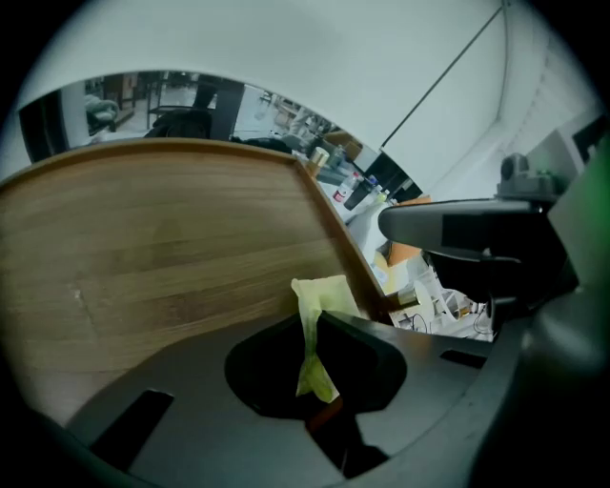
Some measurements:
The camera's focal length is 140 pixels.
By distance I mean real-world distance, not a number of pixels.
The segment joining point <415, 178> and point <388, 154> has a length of 74.6 centimeters.
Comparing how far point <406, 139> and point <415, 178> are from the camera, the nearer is point <406, 139>.
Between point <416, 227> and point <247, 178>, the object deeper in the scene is point <247, 178>.
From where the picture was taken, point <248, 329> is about 6.7 centimeters away.
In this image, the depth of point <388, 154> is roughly 81.7 centimeters.
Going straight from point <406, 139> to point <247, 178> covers 113.0 centimeters.
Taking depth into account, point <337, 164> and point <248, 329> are 143.1 centimeters apart.
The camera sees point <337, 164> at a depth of 123.1 centimeters.
